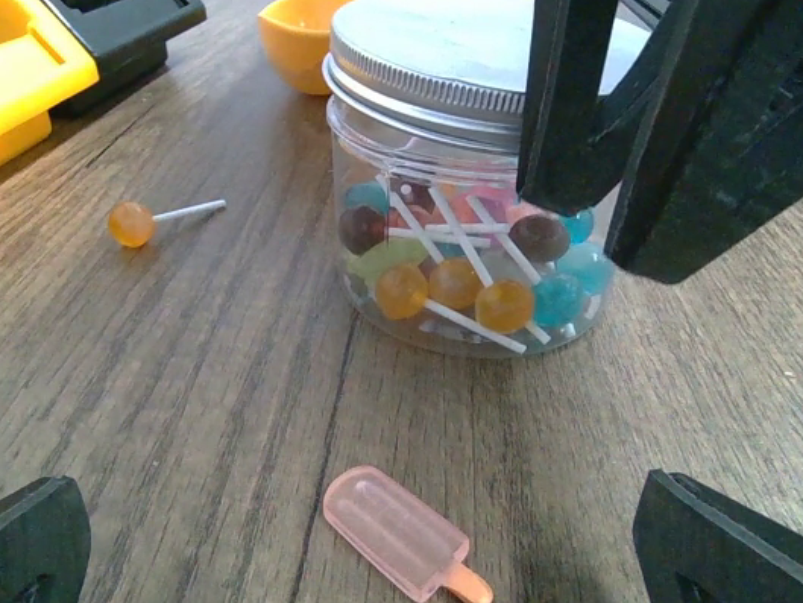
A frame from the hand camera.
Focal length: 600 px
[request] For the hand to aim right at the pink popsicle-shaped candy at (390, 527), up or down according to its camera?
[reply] Down, in its own frame.
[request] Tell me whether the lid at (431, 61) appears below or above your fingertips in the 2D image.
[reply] The lid at (431, 61) appears above the fingertips in the 2D image.
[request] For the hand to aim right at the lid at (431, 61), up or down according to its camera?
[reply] Up, in its own frame.
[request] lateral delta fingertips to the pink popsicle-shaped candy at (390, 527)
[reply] Probably 0.5 centimeters to the right.
